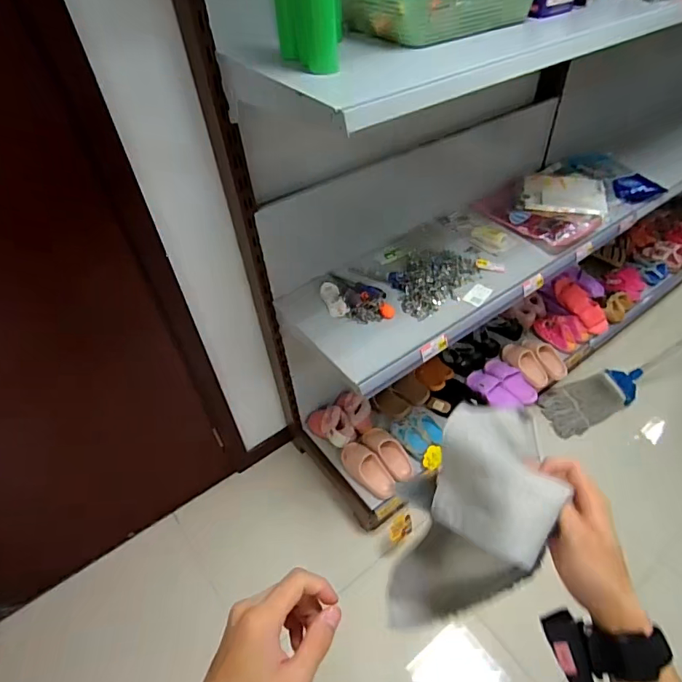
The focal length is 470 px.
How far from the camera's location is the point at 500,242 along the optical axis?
1.398 meters

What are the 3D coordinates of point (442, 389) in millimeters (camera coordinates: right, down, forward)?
(392, 187, 1751)

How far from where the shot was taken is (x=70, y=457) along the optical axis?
1.615m

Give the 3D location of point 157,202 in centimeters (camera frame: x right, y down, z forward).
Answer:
(-40.7, -30.8, 110.0)

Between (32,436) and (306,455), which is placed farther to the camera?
(306,455)

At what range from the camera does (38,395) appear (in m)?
1.586

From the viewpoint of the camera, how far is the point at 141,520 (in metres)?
1.742

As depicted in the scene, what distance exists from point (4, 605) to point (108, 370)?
87.5cm

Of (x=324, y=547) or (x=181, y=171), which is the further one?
(x=324, y=547)

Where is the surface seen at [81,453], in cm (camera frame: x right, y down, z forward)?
(-86.0, 38.2, 162.8)

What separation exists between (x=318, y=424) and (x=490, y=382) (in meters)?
0.678

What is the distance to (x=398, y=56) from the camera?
927 millimetres

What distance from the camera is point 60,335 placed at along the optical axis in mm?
1555

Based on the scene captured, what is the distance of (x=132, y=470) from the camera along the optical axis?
5.551 ft

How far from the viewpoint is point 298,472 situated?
6.094ft

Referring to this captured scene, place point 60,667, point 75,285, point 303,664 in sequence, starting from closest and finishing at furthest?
point 303,664, point 75,285, point 60,667

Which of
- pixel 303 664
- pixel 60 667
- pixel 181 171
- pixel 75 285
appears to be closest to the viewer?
pixel 303 664

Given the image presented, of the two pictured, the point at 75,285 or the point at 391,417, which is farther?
the point at 391,417

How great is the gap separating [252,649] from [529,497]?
9.99 inches

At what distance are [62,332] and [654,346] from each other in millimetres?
2286

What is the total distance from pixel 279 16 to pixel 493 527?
0.843 meters

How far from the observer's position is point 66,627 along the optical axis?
5.639ft

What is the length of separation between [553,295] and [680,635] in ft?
4.833
